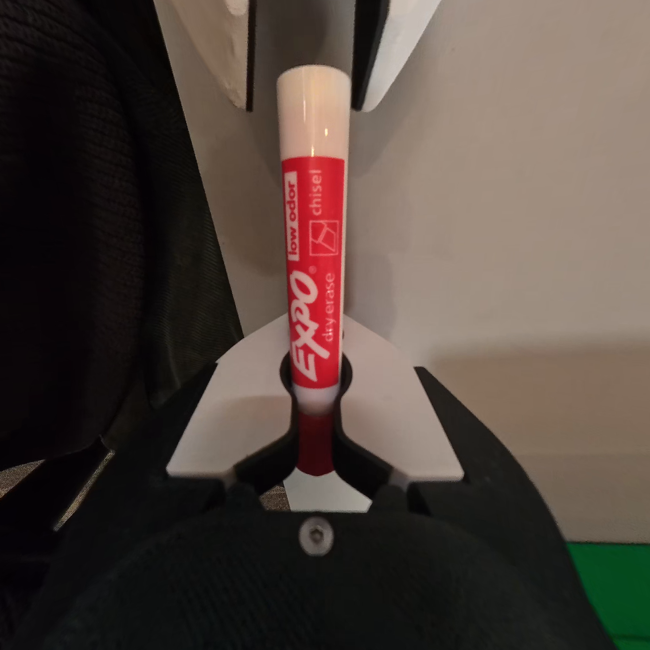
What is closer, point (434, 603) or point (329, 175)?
point (434, 603)

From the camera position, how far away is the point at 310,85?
6.8 cm

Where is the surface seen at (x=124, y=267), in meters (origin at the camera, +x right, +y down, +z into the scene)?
(-0.121, -0.034, 0.174)

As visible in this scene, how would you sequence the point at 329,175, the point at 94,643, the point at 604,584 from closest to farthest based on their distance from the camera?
the point at 94,643 → the point at 329,175 → the point at 604,584

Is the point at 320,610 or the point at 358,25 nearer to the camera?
the point at 320,610

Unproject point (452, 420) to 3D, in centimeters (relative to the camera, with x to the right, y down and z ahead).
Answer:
(3.3, 2.5, 7.8)

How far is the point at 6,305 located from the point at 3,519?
19.5 centimetres

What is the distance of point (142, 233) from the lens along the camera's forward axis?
0.176m

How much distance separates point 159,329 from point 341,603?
0.726ft

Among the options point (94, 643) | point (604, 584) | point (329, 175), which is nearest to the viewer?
point (94, 643)

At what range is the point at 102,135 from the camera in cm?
14.9

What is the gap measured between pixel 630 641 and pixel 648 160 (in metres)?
0.218

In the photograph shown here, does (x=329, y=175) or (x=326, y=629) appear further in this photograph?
(x=329, y=175)

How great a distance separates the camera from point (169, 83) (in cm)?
17.0

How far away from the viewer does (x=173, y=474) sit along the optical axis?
6.2 centimetres

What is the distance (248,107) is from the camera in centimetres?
7.7

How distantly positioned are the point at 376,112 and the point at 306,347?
0.346ft

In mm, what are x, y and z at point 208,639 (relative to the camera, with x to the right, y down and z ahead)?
(-16, 43, 38)

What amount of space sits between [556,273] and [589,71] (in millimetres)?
76

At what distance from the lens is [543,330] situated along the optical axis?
15.0 cm

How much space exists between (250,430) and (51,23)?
0.625 ft

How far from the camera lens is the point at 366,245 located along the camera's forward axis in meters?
0.143

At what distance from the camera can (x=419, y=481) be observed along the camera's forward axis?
63 millimetres
